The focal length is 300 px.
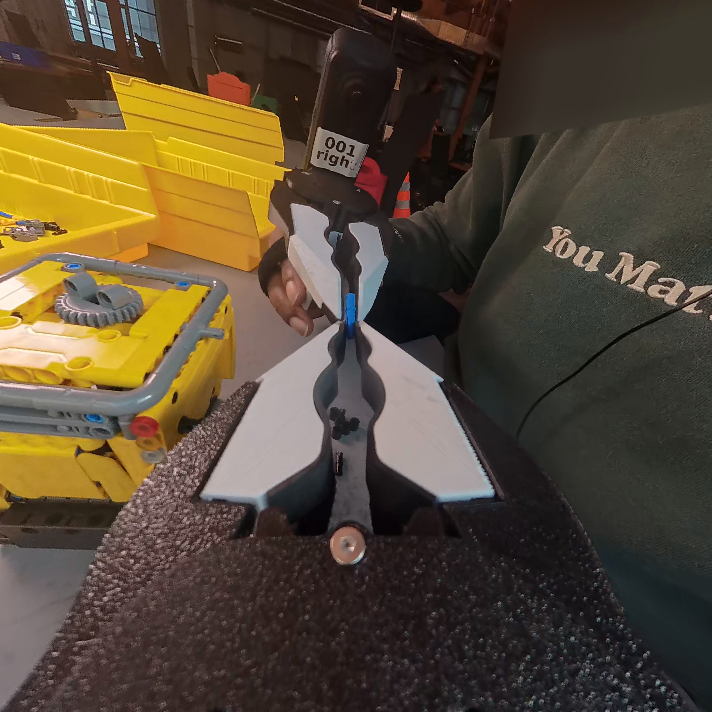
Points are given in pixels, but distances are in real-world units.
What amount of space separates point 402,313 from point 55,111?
3.371 feet

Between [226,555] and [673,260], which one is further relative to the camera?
[673,260]

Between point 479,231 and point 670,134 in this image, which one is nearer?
point 670,134

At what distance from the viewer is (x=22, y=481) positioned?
0.392 ft

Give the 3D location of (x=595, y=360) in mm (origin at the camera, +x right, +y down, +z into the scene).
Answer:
(145, 3, 181)

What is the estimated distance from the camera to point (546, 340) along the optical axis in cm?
21.1

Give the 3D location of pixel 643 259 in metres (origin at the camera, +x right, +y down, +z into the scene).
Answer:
(0.158, -0.053, 0.164)

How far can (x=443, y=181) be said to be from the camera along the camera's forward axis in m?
3.519

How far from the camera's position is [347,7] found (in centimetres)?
426.7

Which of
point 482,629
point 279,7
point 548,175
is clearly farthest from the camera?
point 279,7

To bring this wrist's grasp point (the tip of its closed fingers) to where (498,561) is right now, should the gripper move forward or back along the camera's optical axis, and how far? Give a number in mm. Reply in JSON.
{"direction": "back", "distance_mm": 102}

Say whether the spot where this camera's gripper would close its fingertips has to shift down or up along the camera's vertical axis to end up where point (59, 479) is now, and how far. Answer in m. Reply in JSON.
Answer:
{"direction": "down", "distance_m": 0.064}

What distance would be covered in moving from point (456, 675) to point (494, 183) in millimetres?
372

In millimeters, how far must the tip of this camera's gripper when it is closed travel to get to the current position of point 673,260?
167

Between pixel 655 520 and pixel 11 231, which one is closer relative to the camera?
pixel 655 520

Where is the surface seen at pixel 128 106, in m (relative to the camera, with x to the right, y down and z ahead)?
(-0.406, -0.445, 0.533)

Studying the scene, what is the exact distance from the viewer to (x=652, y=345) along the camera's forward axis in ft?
0.519

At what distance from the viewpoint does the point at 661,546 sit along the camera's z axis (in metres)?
0.145

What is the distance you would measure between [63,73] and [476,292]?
15.080ft

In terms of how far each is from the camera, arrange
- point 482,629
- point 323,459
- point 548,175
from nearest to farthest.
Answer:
1. point 482,629
2. point 323,459
3. point 548,175

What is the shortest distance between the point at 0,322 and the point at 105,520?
3.59 inches

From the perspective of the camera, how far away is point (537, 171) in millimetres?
245

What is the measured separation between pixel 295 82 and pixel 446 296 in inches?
222.89

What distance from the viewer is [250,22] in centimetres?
402.7

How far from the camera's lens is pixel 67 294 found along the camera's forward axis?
0.413 feet

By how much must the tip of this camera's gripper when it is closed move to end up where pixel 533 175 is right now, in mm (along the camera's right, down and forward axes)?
(147, -135, 95)

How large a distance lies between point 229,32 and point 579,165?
5959 mm
